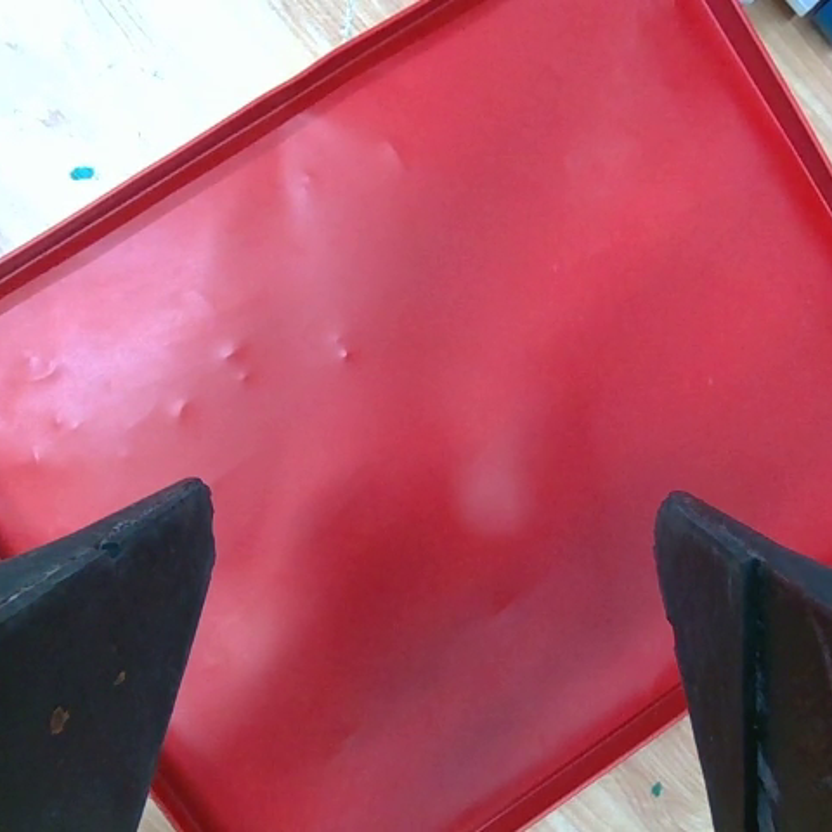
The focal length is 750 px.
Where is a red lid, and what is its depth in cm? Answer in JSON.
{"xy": [493, 299], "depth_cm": 20.5}
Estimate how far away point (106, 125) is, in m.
0.195
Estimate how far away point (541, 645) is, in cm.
20.9
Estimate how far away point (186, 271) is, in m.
0.197
